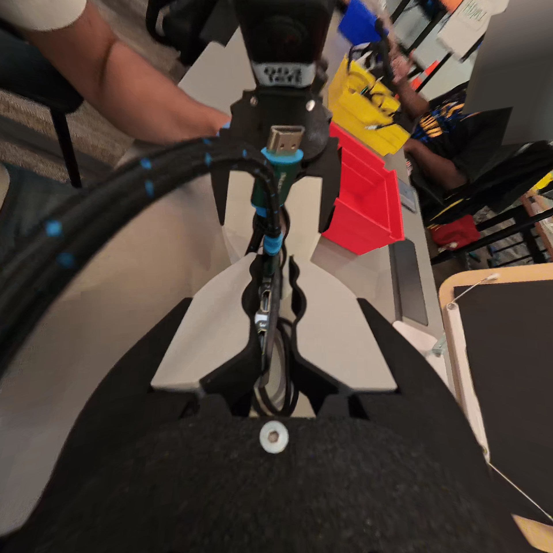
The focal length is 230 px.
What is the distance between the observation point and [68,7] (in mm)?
239

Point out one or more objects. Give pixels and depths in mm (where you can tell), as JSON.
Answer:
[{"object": "free plug", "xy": [282, 176], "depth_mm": 106}, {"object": "yellow bin", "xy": [365, 104], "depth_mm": 710}, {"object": "stiff braided black cable", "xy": [90, 215]}, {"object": "seated plug", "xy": [270, 263], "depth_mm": 143}, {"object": "red bin", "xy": [365, 209]}, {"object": "switch", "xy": [265, 302]}]

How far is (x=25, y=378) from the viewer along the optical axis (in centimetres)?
21.4

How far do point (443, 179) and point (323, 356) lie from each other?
136.9 centimetres

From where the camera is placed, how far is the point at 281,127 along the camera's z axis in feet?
0.30

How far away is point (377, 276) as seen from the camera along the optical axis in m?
0.54

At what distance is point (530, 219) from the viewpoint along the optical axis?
2.614 feet

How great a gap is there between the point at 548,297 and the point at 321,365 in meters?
0.46

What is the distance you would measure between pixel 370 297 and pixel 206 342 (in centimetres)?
47.4

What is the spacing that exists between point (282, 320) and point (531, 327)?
1.134 ft

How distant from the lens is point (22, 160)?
0.89 metres

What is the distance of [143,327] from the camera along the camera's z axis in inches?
10.81

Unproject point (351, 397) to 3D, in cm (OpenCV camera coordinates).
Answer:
(2.0, 3.2, 6.2)

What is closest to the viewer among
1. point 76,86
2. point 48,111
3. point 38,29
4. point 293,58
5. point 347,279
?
point 293,58

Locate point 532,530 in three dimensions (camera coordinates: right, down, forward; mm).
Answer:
(269, 267, 244)

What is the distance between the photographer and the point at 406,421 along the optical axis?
0.06m

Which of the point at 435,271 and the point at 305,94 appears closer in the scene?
the point at 305,94

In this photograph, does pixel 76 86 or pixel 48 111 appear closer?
pixel 76 86
